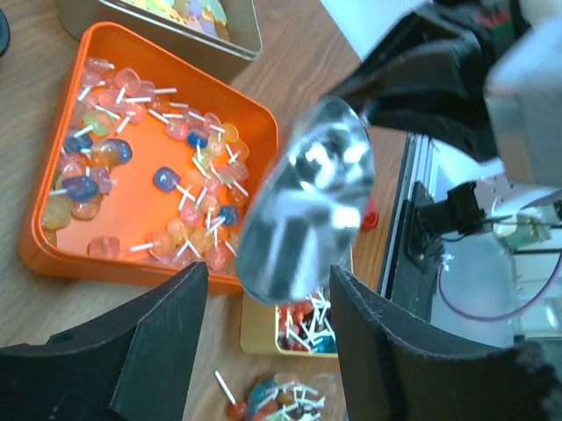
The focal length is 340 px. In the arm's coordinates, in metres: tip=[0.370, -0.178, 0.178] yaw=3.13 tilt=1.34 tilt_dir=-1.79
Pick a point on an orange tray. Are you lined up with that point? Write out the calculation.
Orange tray: pixel (137, 210)
Spot straight below the gripper: (267, 269)
Error right in the picture: about -0.011 m
Error up in the picture: about 0.080 m
Picture right, in the arm's axes = (cos(yaw), sin(yaw)) = (cos(3.13), sin(3.13)) = (-1.000, 0.012)
Picture up, in the arm's axes = (-sin(yaw), cos(yaw)) = (-0.012, -1.000)
Move = error right * picture right + error up * picture up = -0.011 * (-1.000, 0.012) + 0.080 * (-0.012, -1.000) = (0.010, -0.080) m
New position = tip + move = (0.370, -0.178) + (0.010, -0.080) = (0.380, -0.258) m
Length of the move = sqrt(0.010^2 + (-0.080)^2) = 0.081 m
Lined up (within 0.02 m)? 0.081 >= 0.02, so no
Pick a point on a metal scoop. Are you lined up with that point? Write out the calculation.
Metal scoop: pixel (303, 218)
Spot straight below the gripper: (267, 269)
Error right in the picture: about 0.010 m
Error up in the picture: about 0.022 m
Picture right, in the arm's axes = (cos(yaw), sin(yaw)) = (cos(3.13), sin(3.13)) = (-1.000, 0.012)
Picture up, in the arm's axes = (-sin(yaw), cos(yaw)) = (-0.012, -1.000)
Move = error right * picture right + error up * picture up = 0.010 * (-1.000, 0.012) + 0.022 * (-0.012, -1.000) = (-0.010, -0.022) m
New position = tip + move = (0.370, -0.178) + (-0.010, -0.022) = (0.360, -0.200) m
Length of the move = sqrt((-0.010)^2 + (-0.022)^2) = 0.024 m
Lined up (within 0.02 m)? 0.024 >= 0.02, so no
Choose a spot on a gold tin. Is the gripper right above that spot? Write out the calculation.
Gold tin: pixel (219, 57)
Spot straight below the gripper: (267, 269)
Error right in the picture: about 0.029 m, ignoring height (the point only appears left of the landing spot because of the viewpoint)
Error up in the picture: about 0.254 m
Picture right, in the arm's axes = (cos(yaw), sin(yaw)) = (cos(3.13), sin(3.13)) = (-1.000, 0.012)
Picture up, in the arm's axes = (-sin(yaw), cos(yaw)) = (-0.012, -1.000)
Move = error right * picture right + error up * picture up = 0.029 * (-1.000, 0.012) + 0.254 * (-0.012, -1.000) = (-0.032, -0.254) m
New position = tip + move = (0.370, -0.178) + (-0.032, -0.254) = (0.338, -0.432) m
Length of the move = sqrt((-0.032)^2 + (-0.254)^2) = 0.256 m
Lined up (within 0.02 m)? 0.256 >= 0.02, so no
